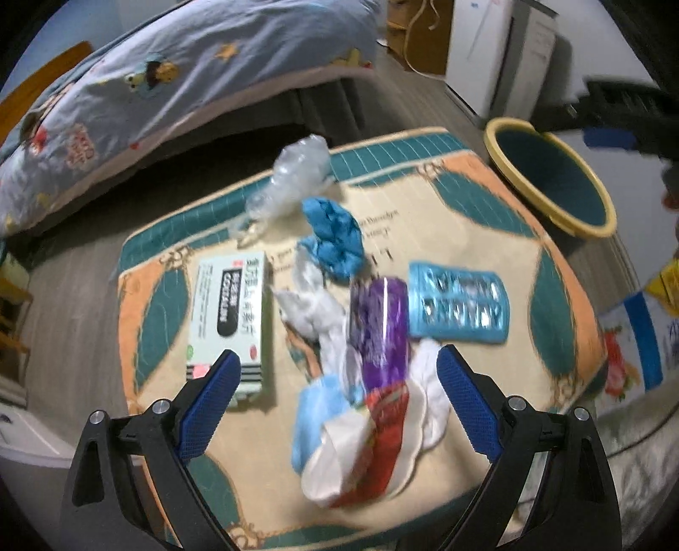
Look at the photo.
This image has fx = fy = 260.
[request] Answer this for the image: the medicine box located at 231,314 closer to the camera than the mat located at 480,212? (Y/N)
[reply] Y
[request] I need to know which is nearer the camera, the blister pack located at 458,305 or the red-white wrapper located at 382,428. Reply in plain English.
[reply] Of the blister pack located at 458,305 and the red-white wrapper located at 382,428, nearest the camera position is the red-white wrapper.
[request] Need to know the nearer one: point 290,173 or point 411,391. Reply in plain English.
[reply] In the comparison between point 290,173 and point 411,391, the closer to the camera is point 411,391.
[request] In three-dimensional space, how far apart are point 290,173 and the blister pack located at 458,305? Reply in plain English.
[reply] From point 290,173 to the blister pack located at 458,305 it is 19.8 cm.
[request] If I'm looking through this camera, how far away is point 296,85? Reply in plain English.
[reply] Looking through the camera, point 296,85 is about 37.9 cm away.
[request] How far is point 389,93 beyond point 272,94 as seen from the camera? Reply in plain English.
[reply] Taking point 272,94 as the reference, point 389,93 is farther away by 48.5 cm.
